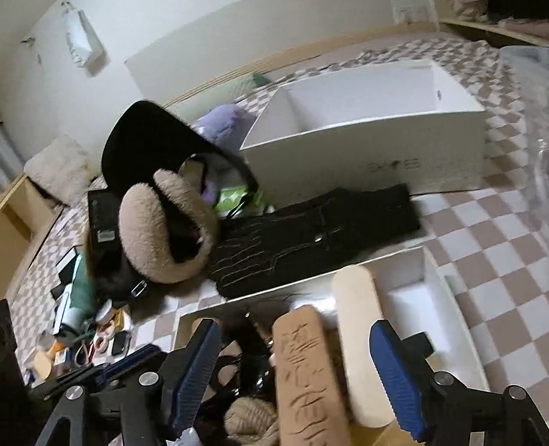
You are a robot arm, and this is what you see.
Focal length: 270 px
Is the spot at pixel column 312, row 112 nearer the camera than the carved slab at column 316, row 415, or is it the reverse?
the carved slab at column 316, row 415
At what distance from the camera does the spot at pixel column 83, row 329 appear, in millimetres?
around 390 mm
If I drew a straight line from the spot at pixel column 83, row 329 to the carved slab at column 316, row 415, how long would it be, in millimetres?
around 468 mm
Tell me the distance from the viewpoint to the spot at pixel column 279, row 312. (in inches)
around 10.2 in
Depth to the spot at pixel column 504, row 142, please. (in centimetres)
around 32.4 cm
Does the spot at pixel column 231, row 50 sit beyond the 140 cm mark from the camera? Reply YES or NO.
NO
